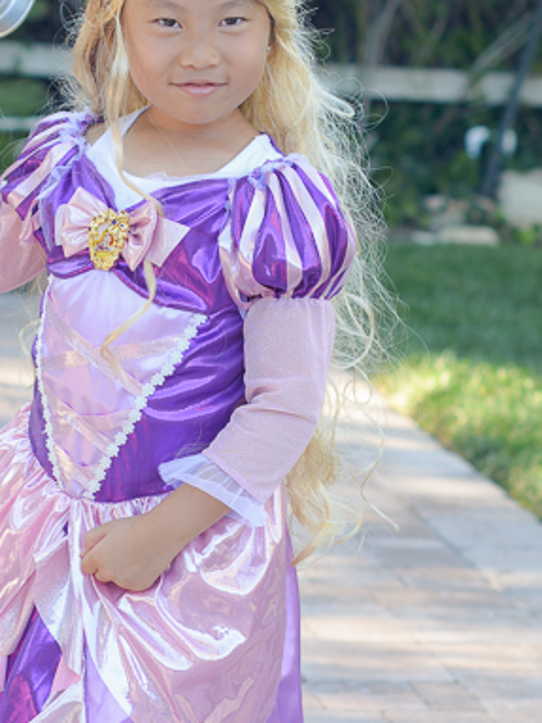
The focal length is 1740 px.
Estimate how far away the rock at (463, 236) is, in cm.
814.8
